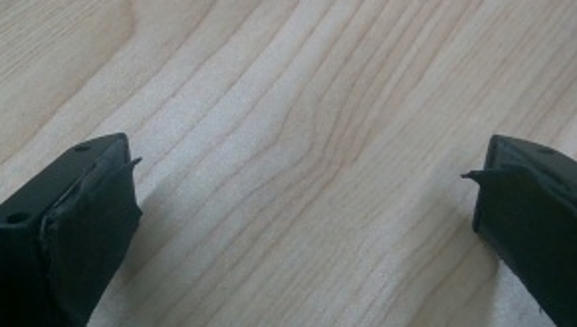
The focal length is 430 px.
By what amount is the spot at (248, 6) deeper than the spot at (227, 252) (centimetres)? Digits only.
Answer: 3.1
distance from camera to the spot at (250, 16) (centimetres)? Digits only.
Answer: 12.7
Compute the depth of the spot at (383, 46) in camera coordinates. In centimetres, please. Digits only.
Answer: 12.4
Is the spot at (264, 50) less than 20 centimeters from the camera? Reply YES or NO.
Answer: YES
Would you say the spot at (272, 115) or the spot at (129, 326) is farther from the camera?
Answer: spot at (272, 115)
